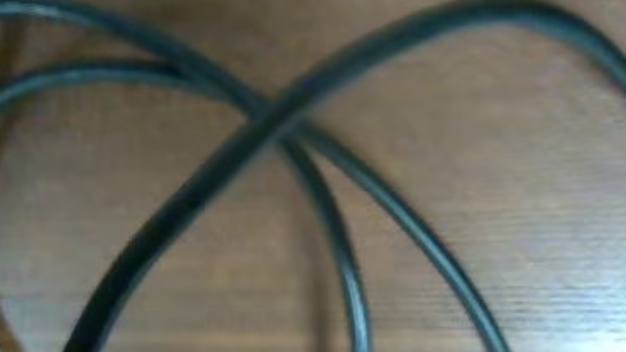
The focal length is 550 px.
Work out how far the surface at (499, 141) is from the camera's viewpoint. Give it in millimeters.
149 mm.
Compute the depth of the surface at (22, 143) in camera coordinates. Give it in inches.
6.6 in.
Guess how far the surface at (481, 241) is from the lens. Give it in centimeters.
15.3 cm.
